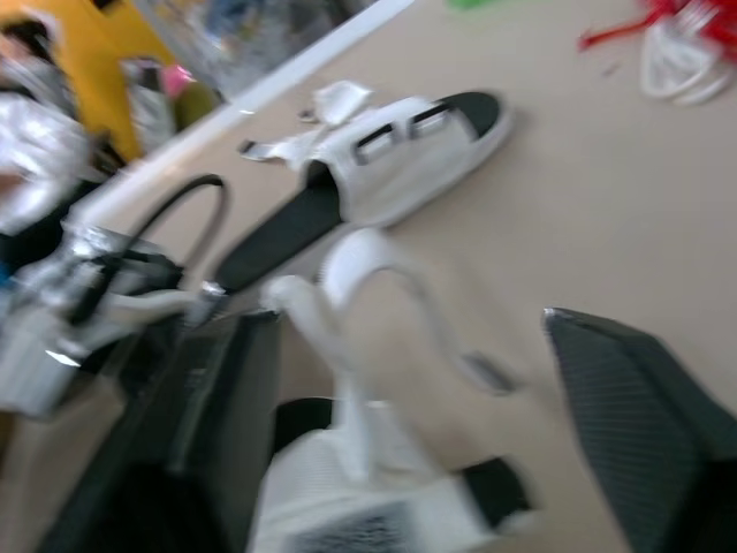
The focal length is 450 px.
Measured from the camera, pixel [112, 263] is 22 cm away.
Pixel [112, 263] and pixel [80, 328] are 3 cm apart.
Relative to the camera, pixel [317, 212] sits at a depth of 31 cm.
Of pixel [286, 218] and pixel [295, 150], the camera is farther from pixel [295, 150].
